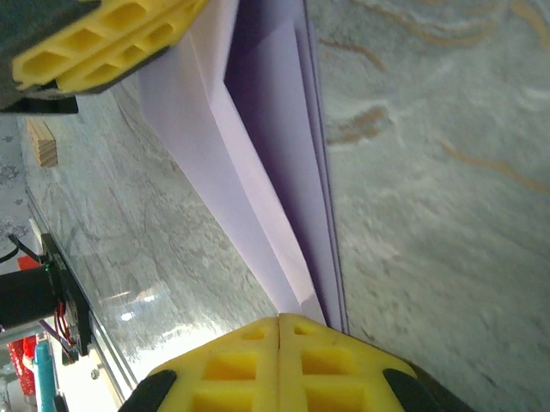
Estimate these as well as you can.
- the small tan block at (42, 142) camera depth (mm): 316
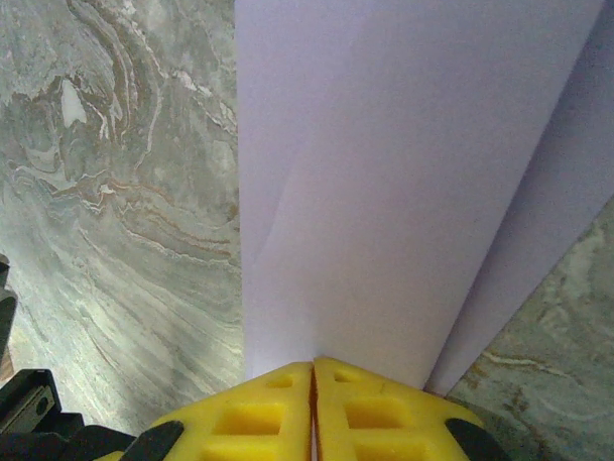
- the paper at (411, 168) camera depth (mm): 68
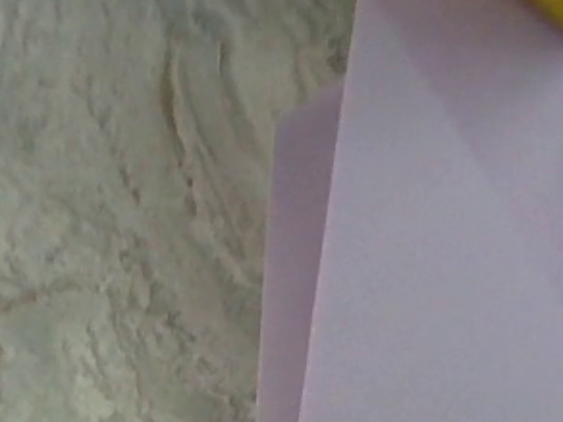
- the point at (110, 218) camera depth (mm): 155
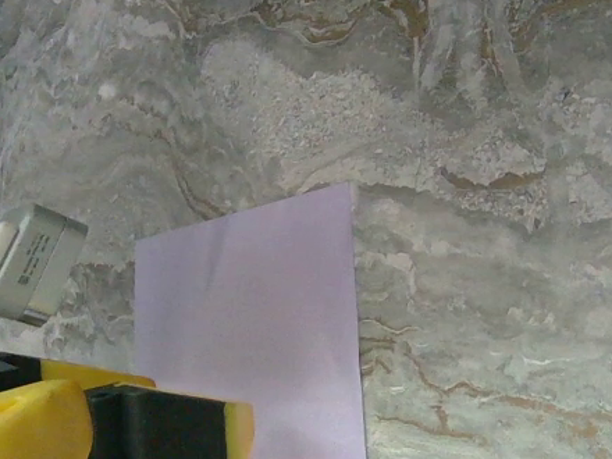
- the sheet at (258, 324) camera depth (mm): 275
